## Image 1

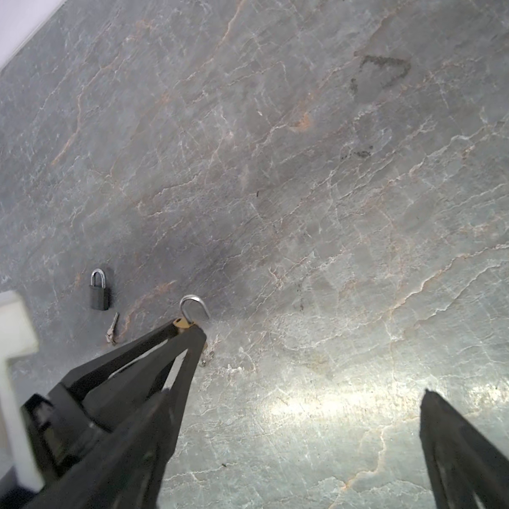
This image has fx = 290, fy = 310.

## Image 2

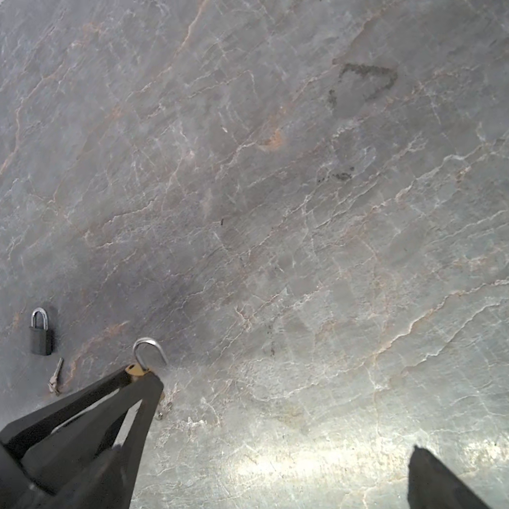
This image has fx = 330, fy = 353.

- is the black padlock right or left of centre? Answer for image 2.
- Left
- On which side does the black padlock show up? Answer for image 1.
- Left
